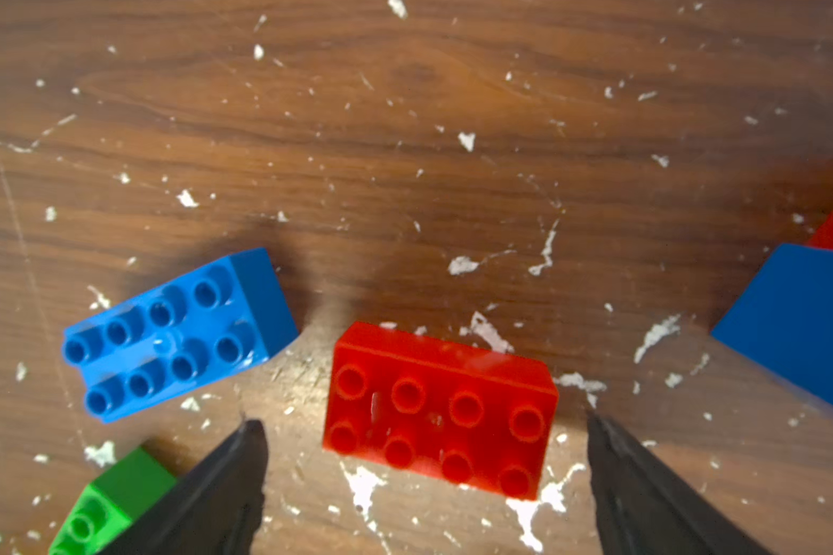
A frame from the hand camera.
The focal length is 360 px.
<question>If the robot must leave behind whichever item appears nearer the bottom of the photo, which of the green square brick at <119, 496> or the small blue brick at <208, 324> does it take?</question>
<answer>The small blue brick</answer>
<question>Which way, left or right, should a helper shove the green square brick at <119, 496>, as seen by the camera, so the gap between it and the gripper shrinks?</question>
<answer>Right</answer>
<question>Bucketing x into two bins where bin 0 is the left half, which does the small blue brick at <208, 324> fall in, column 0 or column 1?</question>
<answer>Column 0</answer>
